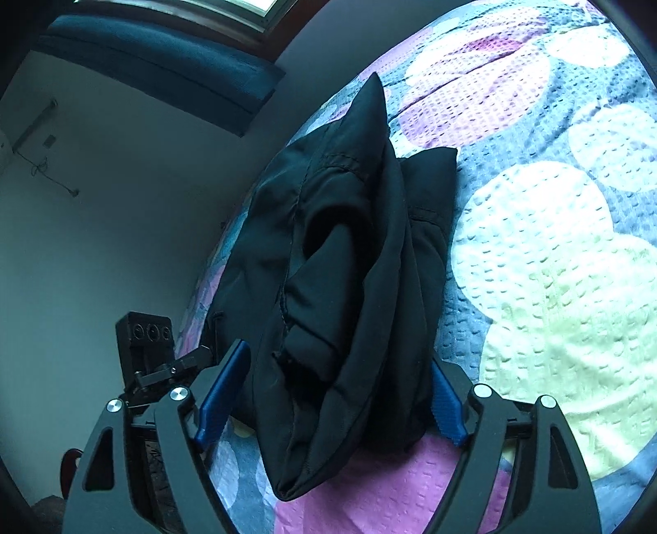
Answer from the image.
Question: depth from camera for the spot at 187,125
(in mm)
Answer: Roughly 722 millimeters from the viewpoint.

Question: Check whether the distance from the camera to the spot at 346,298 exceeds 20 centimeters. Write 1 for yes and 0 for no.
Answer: 0

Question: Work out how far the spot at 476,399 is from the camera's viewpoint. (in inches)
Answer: It's roughly 2.6 inches from the lens.

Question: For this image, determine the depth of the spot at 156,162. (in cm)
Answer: It's roughly 87.8 centimeters from the lens.

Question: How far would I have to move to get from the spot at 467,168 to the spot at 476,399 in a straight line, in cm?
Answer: Roughly 14.0 centimeters in a straight line.

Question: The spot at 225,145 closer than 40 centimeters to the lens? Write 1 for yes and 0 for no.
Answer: 0

